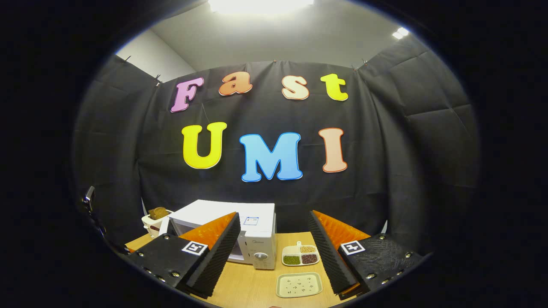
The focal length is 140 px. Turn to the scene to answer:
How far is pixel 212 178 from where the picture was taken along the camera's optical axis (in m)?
0.735

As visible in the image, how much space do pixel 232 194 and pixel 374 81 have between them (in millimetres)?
1330

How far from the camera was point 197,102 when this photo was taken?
74.6 cm

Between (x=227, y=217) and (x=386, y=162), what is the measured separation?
34.77 inches

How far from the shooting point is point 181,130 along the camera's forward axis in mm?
725

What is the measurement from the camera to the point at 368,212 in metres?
0.683

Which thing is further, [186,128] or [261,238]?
[186,128]

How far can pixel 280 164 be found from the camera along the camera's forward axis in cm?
77.0

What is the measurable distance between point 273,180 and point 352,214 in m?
0.603

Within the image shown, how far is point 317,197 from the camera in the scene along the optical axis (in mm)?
753

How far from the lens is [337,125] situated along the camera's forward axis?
2.573 feet

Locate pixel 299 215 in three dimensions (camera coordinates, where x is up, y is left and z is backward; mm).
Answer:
(-407, -151, -744)

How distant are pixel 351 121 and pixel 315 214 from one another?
2.867 ft

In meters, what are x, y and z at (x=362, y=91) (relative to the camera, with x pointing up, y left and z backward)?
(0.575, -0.683, -0.770)

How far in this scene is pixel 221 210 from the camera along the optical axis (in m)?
0.503

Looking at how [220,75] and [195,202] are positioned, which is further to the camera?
[220,75]

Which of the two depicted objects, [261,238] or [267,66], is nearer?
[261,238]

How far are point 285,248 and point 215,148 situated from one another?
0.713 m

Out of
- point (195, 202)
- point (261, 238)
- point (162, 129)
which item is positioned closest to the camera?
point (261, 238)

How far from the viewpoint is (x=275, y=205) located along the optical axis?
0.749 metres

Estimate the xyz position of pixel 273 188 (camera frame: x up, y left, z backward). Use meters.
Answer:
(-0.203, 0.002, -0.756)

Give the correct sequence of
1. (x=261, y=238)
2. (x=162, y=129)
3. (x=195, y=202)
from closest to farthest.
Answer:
(x=261, y=238)
(x=195, y=202)
(x=162, y=129)

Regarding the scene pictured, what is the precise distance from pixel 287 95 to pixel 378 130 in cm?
67.0
